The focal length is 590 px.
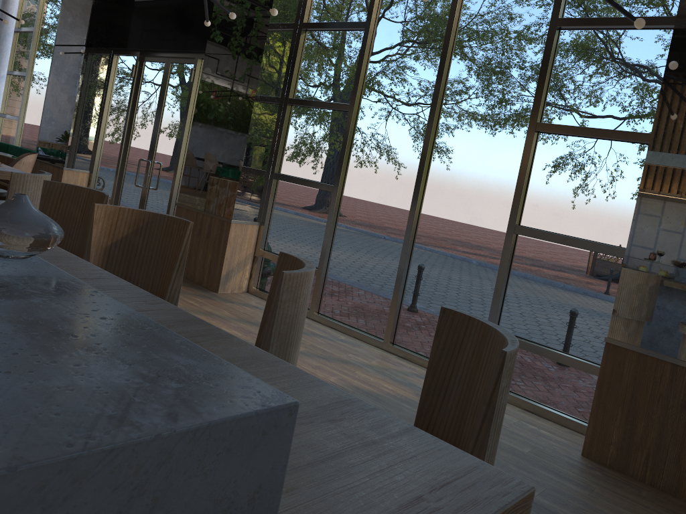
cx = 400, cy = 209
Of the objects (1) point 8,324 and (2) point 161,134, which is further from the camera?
(2) point 161,134

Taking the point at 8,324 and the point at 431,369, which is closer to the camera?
the point at 8,324

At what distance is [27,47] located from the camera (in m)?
10.9

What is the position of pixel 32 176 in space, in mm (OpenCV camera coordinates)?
(-2134, -193, 3456)

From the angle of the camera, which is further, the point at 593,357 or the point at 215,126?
the point at 215,126

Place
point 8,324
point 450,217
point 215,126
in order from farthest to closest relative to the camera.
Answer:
1. point 215,126
2. point 450,217
3. point 8,324

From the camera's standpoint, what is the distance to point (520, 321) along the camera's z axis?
15.1 feet

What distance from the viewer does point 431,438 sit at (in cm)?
103

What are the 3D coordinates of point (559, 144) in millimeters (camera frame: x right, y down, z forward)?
(1216, -494, 4544)

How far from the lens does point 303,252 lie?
20.0 ft

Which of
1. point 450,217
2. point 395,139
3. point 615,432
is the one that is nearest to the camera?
point 615,432

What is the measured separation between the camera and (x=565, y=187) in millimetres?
4487

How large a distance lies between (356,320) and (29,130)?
26.9 ft

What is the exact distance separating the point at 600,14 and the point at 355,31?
248cm

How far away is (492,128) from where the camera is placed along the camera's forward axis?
491 cm

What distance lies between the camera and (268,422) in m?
0.65

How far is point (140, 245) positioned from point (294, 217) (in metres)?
3.44

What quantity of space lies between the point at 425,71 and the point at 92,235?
3.42 metres

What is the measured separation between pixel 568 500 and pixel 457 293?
2042mm

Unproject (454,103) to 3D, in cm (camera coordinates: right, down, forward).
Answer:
(47, -92, 516)

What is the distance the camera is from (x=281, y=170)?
253 inches

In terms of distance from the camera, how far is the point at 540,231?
4.51 meters

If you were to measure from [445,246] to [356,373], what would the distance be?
1.30 m
